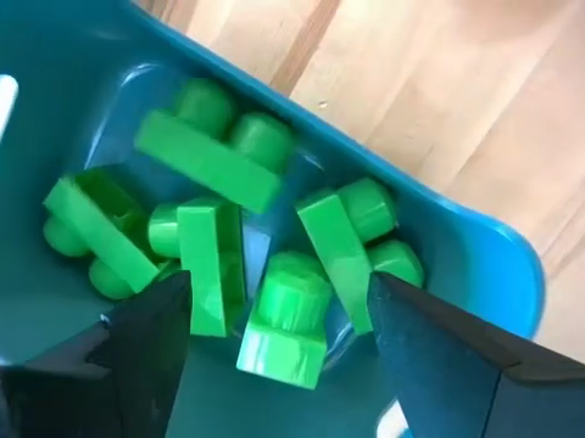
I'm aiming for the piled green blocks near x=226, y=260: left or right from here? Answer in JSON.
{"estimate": "left"}
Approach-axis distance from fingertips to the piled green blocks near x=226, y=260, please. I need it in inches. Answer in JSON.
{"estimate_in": 2.6}
